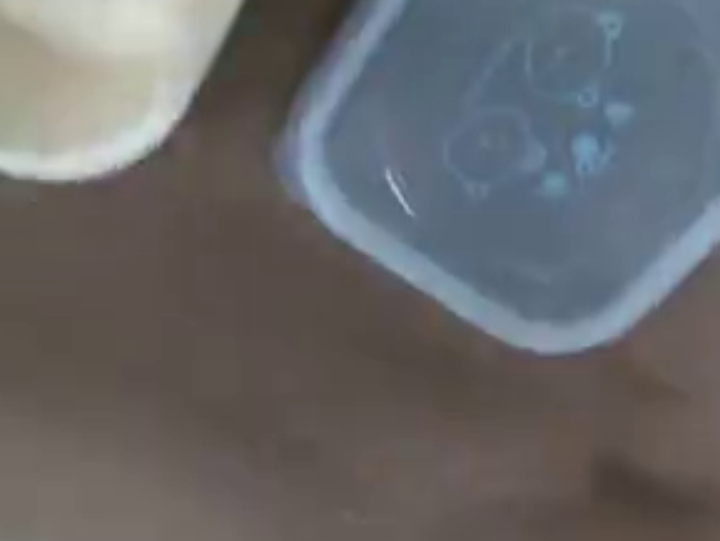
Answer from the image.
Q: What's the z-distance of the point at <392, 1> from the camera?
A: 24.8 cm
Q: Tell me if the point at <397, 412> is farther away than the point at <631, 105>. (Y/N)
A: Y
Q: Which is further off, the point at <115, 332> or the point at <350, 160>?
A: the point at <115, 332>
